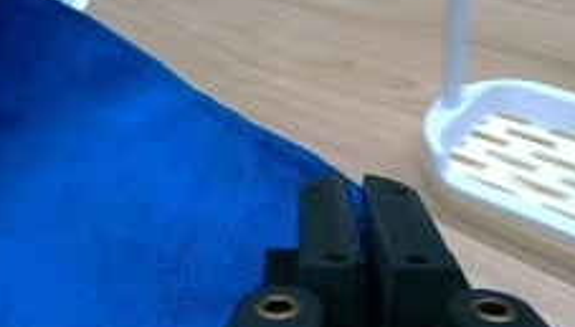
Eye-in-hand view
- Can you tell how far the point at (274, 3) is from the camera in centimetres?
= 39.2
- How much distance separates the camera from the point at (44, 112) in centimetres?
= 25.8
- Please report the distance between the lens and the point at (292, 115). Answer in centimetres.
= 28.5
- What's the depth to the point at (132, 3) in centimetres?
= 43.1
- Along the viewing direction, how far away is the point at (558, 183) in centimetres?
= 20.2
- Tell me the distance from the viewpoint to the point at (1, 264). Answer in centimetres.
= 23.0
